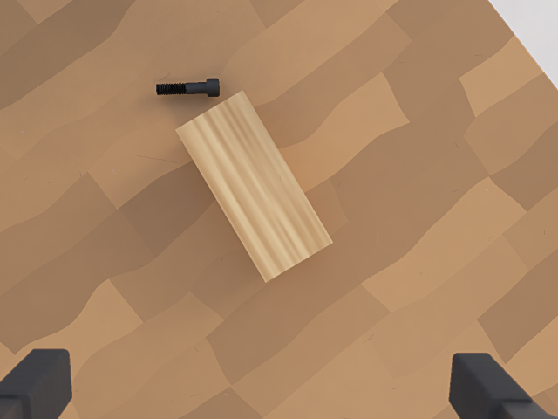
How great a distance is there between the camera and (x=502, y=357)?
255 millimetres

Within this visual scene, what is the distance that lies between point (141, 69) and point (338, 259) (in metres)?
0.14

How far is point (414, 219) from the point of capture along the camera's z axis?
254 mm

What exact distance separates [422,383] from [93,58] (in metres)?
0.24

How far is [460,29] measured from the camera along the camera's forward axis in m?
0.26

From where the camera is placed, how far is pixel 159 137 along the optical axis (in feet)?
0.82

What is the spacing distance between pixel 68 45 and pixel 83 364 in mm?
166

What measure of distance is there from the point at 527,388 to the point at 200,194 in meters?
0.20

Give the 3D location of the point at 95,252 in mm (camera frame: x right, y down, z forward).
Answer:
(-96, 22, 248)

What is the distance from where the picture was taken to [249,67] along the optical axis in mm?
251

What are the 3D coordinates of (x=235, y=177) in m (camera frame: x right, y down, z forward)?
(-0.020, -0.015, 0.222)

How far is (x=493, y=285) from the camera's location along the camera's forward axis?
0.838ft

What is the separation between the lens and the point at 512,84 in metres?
0.26

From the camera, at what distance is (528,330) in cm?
25.6

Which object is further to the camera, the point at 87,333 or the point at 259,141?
the point at 87,333
